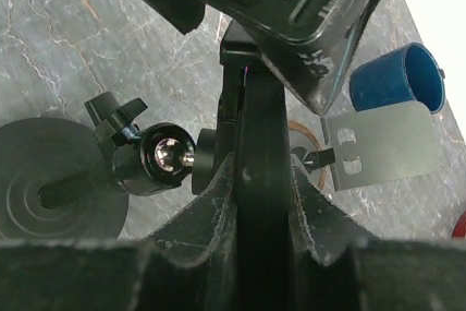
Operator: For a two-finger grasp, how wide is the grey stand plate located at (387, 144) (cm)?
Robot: 8.9cm
